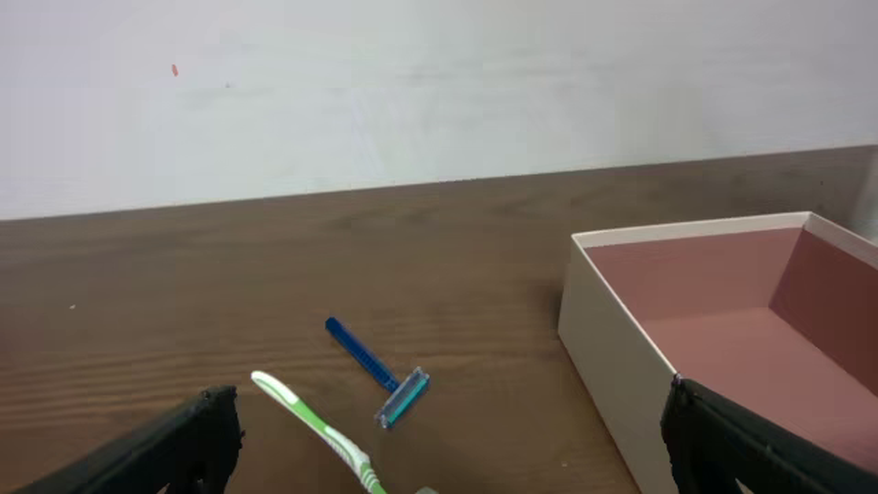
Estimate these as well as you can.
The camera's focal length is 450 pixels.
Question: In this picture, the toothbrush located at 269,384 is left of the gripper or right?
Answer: To line up with the toothbrush located at 269,384, the gripper must shift left.

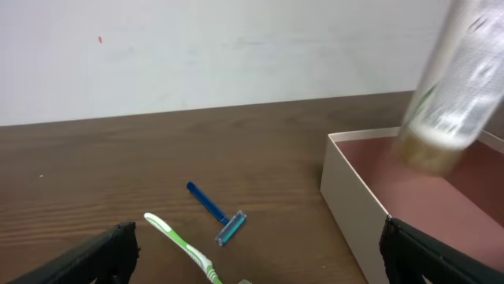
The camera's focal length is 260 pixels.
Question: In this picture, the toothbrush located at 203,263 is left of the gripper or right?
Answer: To line up with the toothbrush located at 203,263, the gripper must shift left.

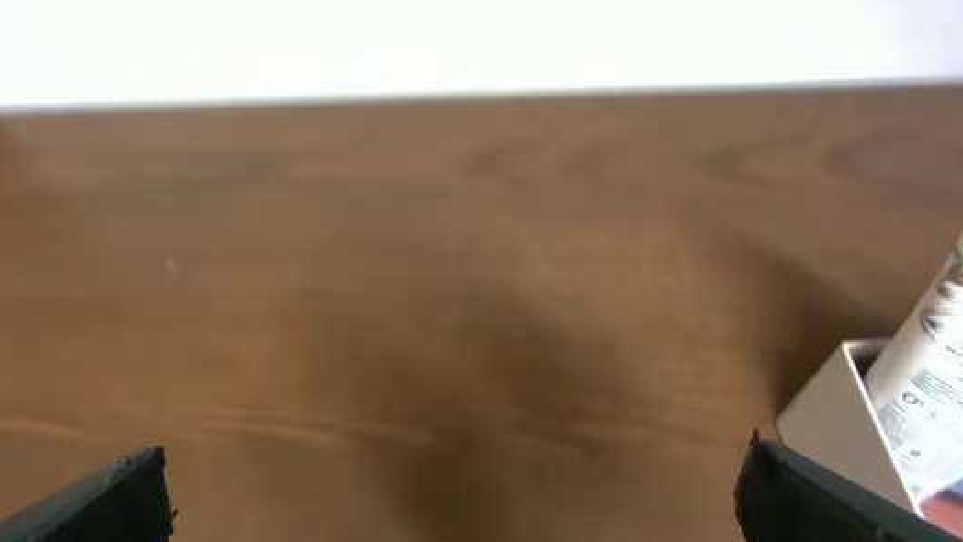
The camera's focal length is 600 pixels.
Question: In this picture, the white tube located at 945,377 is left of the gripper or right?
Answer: To line up with the white tube located at 945,377, the gripper must shift right.

